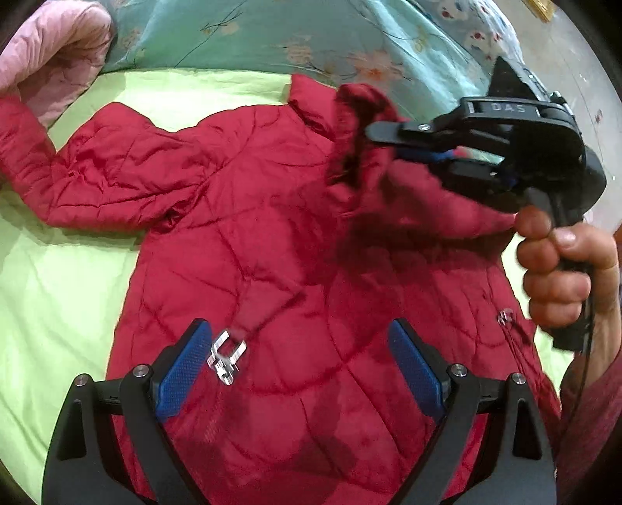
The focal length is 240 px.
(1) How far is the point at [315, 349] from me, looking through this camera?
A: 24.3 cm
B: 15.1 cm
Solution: B
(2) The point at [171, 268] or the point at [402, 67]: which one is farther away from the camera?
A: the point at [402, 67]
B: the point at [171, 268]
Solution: A
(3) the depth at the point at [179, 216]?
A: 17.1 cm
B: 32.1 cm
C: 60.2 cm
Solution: A
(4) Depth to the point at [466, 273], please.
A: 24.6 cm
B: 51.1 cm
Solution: A
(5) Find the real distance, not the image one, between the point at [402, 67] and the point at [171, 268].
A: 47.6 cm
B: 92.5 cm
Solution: A
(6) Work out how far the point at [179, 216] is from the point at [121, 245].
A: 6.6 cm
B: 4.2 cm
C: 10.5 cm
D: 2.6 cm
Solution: A
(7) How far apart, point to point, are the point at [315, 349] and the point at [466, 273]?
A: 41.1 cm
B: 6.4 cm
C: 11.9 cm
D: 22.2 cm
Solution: D
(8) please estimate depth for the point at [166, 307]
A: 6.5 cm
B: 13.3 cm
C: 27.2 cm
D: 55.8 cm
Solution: B
